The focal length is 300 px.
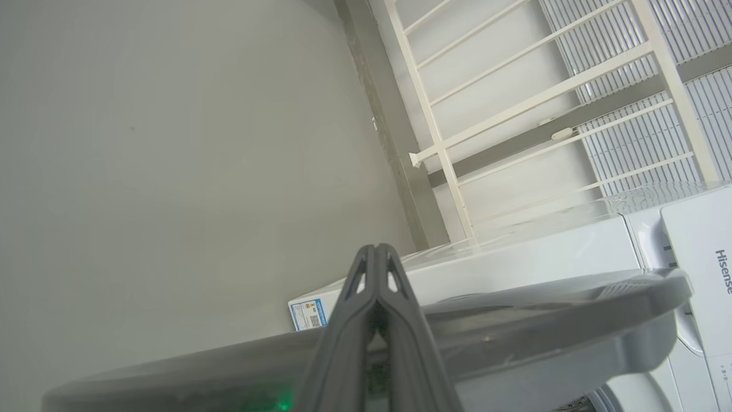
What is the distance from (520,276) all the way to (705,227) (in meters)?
0.25

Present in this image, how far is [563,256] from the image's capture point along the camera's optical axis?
412 mm

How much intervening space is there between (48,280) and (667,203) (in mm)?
880

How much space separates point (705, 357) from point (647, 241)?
168mm

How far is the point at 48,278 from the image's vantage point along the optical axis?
418 mm

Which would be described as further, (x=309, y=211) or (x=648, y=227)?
(x=309, y=211)

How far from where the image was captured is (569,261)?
16.08 inches

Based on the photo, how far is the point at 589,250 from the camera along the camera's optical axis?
0.40 metres

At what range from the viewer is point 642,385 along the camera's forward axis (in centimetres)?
35.7

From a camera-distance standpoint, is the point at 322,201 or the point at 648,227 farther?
the point at 322,201

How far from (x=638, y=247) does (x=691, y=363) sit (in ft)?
0.55

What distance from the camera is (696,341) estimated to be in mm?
346

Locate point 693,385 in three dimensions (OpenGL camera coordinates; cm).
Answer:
(43.7, -23.8, -34.0)

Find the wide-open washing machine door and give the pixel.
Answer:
[536,320]

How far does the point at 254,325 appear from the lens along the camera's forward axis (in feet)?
2.23

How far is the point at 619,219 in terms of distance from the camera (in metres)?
0.39

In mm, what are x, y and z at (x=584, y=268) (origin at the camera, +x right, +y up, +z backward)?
(311, -88, -401)
